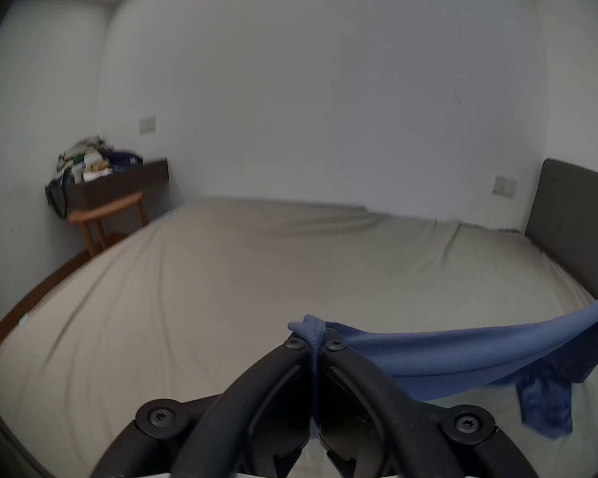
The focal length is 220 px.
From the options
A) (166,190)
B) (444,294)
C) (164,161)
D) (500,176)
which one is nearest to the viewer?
(444,294)

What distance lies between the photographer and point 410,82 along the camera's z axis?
2.442 ft

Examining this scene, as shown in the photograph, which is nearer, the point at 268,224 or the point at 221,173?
the point at 268,224

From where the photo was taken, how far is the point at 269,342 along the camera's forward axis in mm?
385

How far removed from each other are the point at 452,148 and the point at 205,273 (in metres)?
1.158

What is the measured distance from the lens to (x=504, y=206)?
2.788 ft

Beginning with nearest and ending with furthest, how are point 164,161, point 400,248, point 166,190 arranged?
1. point 400,248
2. point 164,161
3. point 166,190

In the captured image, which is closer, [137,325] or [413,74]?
[137,325]

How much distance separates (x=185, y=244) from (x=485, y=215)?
4.725 ft

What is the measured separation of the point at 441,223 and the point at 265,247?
2.839 ft

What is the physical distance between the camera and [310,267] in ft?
2.023

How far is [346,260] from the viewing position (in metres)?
0.647

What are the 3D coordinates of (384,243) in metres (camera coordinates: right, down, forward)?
(0.306, 0.018, 0.745)

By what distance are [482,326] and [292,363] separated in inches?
21.47

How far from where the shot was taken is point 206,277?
0.559 m

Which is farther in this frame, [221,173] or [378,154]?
[221,173]

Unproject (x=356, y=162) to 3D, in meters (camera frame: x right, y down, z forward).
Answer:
(0.273, -0.369, 0.979)

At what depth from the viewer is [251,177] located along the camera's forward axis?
3.721 feet

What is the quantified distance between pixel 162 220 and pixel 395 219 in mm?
1098

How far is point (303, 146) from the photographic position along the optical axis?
1003 millimetres

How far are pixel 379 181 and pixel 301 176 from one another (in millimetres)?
388

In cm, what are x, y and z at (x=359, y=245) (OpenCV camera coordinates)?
(20.9, 2.2, 73.6)

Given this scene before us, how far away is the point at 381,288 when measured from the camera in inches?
20.69
